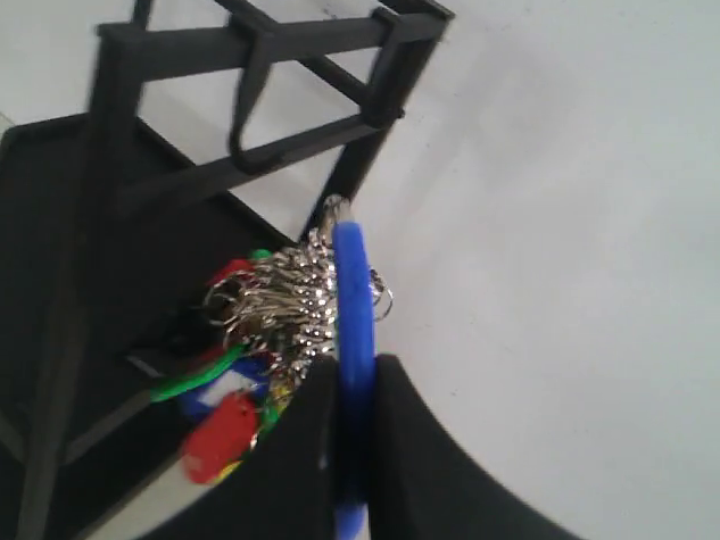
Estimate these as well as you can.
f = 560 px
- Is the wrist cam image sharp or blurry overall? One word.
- Blurry
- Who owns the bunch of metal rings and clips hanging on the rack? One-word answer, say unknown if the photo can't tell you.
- Unknown
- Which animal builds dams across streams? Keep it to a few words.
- The beaver
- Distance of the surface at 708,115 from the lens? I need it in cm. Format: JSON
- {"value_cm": 35}
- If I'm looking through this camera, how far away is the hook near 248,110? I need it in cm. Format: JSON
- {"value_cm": 20}
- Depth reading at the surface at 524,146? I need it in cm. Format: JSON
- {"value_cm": 41}
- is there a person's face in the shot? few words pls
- No, no face visible
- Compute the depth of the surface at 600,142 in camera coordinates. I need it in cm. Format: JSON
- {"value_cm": 39}
